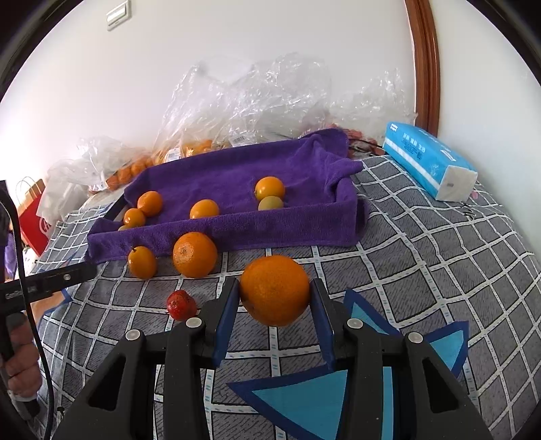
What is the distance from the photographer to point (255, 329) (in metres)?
0.14

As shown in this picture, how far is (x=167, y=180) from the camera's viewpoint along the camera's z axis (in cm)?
33.9

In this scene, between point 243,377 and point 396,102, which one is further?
point 396,102

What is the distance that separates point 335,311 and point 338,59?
0.54 metres

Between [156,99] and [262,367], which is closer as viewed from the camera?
[262,367]

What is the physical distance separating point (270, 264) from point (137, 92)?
0.59 metres

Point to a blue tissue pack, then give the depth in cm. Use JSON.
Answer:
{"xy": [429, 159], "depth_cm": 20.4}

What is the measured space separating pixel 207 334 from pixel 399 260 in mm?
156

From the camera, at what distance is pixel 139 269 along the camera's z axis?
168mm

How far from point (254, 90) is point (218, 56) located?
18.5 centimetres

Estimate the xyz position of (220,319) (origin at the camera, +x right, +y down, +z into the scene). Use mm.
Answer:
(-21, 34, 74)

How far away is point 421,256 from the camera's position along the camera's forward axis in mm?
154

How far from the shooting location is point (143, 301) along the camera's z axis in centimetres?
16.0

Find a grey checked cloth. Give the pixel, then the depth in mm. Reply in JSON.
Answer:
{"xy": [440, 254], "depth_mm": 150}

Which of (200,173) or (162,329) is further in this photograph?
(200,173)

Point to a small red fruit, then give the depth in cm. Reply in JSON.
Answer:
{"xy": [181, 305], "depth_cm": 13.9}

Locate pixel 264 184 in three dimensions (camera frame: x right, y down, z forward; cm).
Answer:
(-1.2, -5.2, 23.2)

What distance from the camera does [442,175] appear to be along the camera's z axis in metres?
0.19

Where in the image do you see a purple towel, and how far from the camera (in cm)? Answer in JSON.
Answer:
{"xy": [237, 176], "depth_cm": 31.6}

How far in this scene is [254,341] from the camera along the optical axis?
0.13 m

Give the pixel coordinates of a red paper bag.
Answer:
(32,217)

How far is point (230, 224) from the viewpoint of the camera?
0.18 m
